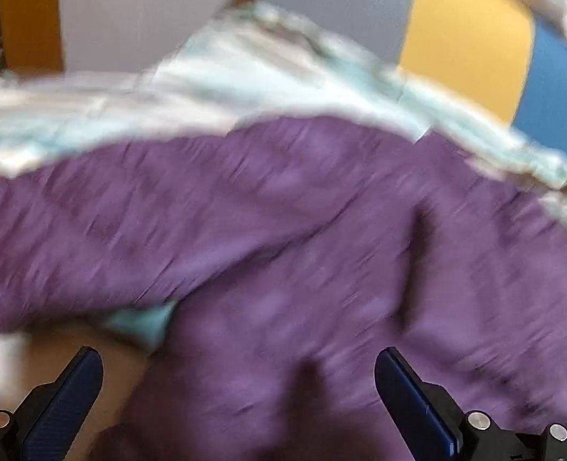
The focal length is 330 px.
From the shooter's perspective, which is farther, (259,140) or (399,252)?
(259,140)

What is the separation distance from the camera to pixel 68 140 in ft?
0.80

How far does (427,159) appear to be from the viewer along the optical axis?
293 mm

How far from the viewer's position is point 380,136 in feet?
0.93

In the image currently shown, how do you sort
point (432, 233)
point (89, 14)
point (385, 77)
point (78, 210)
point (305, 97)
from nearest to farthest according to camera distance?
1. point (78, 210)
2. point (432, 233)
3. point (305, 97)
4. point (385, 77)
5. point (89, 14)

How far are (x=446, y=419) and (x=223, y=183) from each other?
0.18 meters

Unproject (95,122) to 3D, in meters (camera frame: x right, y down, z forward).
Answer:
(-0.174, -0.107, 0.267)

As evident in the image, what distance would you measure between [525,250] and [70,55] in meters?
1.70

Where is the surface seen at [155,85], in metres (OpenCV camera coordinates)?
(-0.142, -0.171, 0.339)

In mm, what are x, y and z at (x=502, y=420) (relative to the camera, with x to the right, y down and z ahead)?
(137, 107, 144)

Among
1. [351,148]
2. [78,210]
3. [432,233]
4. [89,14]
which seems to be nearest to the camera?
[78,210]

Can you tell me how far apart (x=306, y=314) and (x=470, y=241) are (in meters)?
0.17

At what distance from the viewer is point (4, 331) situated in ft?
0.38

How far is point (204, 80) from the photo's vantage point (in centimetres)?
39.4

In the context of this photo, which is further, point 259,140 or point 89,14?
point 89,14

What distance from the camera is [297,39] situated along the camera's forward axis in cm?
66.2

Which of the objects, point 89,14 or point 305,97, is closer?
point 305,97

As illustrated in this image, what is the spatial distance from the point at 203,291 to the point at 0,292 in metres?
0.11

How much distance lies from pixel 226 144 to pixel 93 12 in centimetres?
136.4

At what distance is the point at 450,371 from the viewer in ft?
0.52

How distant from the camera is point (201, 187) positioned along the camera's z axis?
19.6 centimetres

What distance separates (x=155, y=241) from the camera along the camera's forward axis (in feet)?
0.52

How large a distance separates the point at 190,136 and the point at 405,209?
0.17m
